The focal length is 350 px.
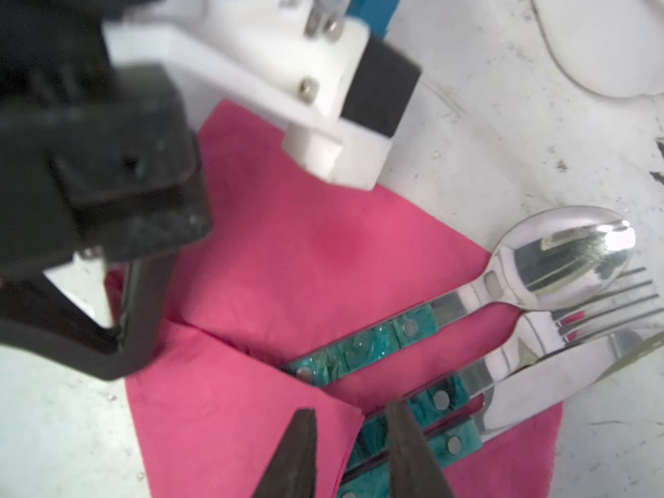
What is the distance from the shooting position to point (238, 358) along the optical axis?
139 millimetres

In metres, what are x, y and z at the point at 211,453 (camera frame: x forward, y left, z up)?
(0.134, 0.044, -0.069)

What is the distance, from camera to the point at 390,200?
0.161m

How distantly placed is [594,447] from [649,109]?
182mm

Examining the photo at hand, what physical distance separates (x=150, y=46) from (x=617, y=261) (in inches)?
7.17

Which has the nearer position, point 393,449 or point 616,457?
point 393,449

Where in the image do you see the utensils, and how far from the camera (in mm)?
(522, 349), 155 mm

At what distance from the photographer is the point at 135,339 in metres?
0.122

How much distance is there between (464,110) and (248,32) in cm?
12.8

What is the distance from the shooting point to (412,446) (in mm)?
77

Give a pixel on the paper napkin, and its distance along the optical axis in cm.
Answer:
(288,247), 15.2 cm

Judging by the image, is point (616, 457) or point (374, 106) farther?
point (616, 457)

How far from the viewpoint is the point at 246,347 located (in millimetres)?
145

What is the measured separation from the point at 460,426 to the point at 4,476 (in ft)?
0.546

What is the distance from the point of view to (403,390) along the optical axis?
0.149 m

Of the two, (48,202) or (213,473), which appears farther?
(213,473)

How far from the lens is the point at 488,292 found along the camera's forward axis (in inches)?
6.12

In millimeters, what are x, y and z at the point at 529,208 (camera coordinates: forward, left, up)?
(175, -103, 20)

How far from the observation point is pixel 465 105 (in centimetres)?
17.9
